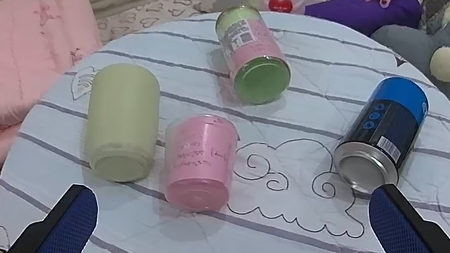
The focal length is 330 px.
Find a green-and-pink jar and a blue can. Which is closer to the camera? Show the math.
Green-and-pink jar: pixel (252, 54), depth ~ 35.6 cm
Blue can: pixel (383, 137), depth ~ 25.4 cm
Compare the depths: 25.4 < 35.6
Closer to the camera: blue can
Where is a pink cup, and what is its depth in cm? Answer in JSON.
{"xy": [199, 161], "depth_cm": 26.1}
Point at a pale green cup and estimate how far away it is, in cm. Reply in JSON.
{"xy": [121, 123], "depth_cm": 29.4}
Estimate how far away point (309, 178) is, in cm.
30.0
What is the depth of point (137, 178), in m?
0.30
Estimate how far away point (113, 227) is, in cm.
26.9
